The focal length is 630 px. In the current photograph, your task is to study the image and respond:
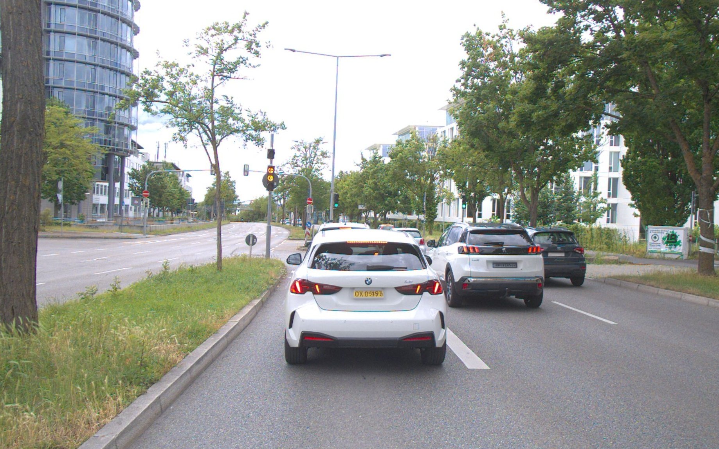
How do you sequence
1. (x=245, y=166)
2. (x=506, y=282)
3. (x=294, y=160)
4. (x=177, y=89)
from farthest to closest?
(x=294, y=160) > (x=245, y=166) > (x=177, y=89) > (x=506, y=282)

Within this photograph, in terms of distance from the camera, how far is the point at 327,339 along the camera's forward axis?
6.43m

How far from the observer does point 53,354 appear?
5544mm

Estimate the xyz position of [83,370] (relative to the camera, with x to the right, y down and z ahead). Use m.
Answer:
(-2.14, 1.08, 4.92)

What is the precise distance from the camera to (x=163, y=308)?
9391mm

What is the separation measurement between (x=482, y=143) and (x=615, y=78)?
13.1 meters

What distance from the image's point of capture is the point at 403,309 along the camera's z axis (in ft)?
21.3

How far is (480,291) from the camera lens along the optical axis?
11.2 m

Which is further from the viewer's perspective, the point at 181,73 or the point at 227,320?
the point at 181,73

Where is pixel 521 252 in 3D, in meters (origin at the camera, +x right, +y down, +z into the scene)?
(2.82, 0.47, 11.01)

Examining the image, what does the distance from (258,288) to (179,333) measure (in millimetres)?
5161

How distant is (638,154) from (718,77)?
577 inches

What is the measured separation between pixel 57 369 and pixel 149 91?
11.1 metres

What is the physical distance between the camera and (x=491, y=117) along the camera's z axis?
3043cm

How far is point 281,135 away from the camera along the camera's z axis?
1612 cm

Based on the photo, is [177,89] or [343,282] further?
[177,89]

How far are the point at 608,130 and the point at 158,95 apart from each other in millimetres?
14360

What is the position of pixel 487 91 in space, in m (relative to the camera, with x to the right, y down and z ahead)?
(6.26, -6.18, 30.85)

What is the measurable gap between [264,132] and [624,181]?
2375cm

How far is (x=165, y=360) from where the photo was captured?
6.16 m

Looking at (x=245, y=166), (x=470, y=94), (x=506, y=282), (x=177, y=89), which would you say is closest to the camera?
(x=506, y=282)

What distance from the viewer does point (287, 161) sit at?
258 feet

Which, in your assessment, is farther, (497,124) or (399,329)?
(497,124)
